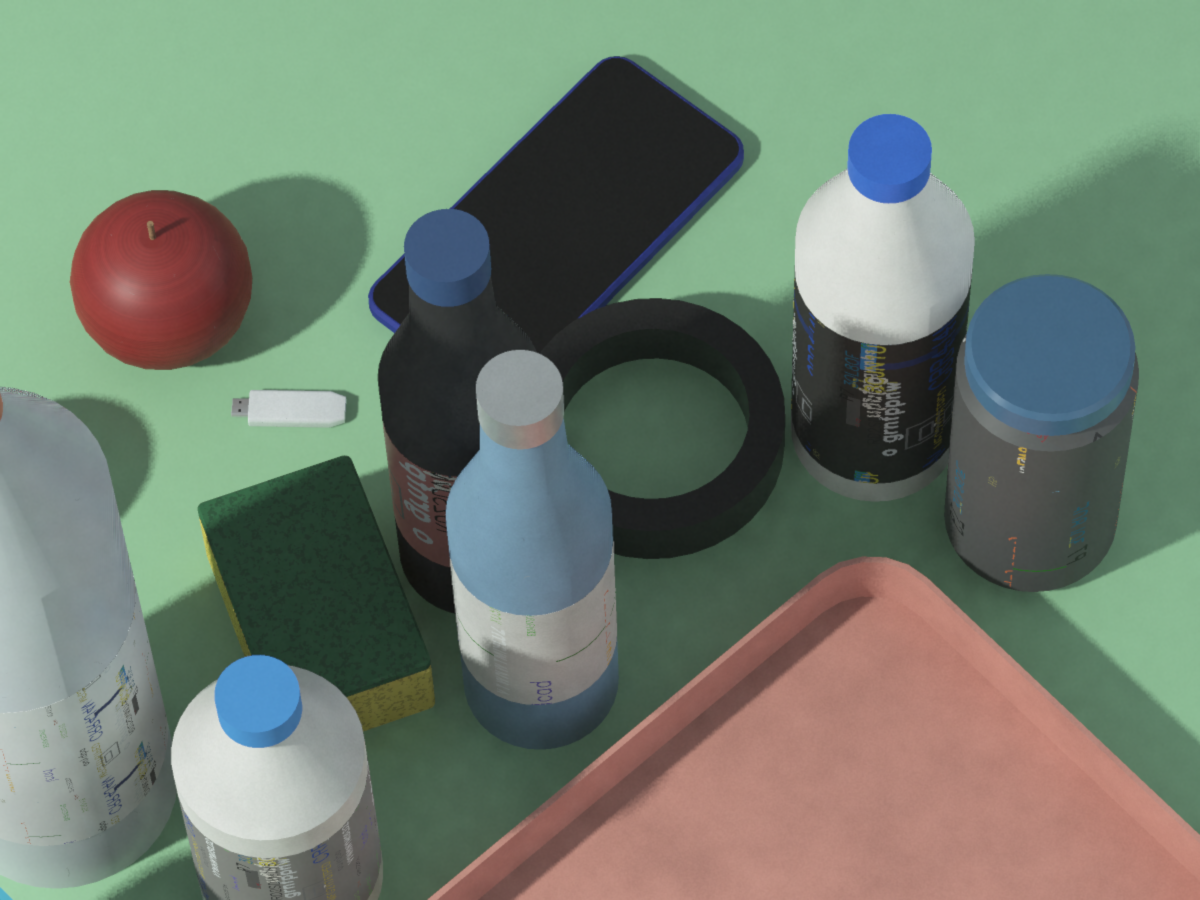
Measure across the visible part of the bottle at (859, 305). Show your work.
Real span ≈ 6.5 cm
Endpoints: (794, 300), (968, 314)
Span in pixels = √((968 - 794)² + (314 - 300)²) = 175 px
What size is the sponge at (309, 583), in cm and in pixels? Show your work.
Real span ≈ 10.4 cm
Endpoints: (270, 479), (364, 730)
Span in pixels = √((364 - 270)² + (730 - 479)²) = 268 px
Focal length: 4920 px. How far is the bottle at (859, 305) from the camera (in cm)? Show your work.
Depth = focal length · real span / span in pixels = 4920 · 6.5 / 175 = 182.7 cm
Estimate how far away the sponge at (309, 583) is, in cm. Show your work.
Depth = focal length · real span / span in pixels = 4920 · 10.4 / 268 = 190.9 cm
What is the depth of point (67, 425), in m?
1.67
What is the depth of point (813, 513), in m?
1.93
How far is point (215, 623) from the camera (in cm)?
191.4
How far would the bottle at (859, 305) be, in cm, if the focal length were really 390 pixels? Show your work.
Depth = focal length · real span / span in pixels = 390 · 6.5 / 175 = 14.5 cm
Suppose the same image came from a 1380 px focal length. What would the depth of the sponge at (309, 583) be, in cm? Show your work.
Depth = focal length · real span / span in pixels = 1380 · 10.4 / 268 = 53.6 cm
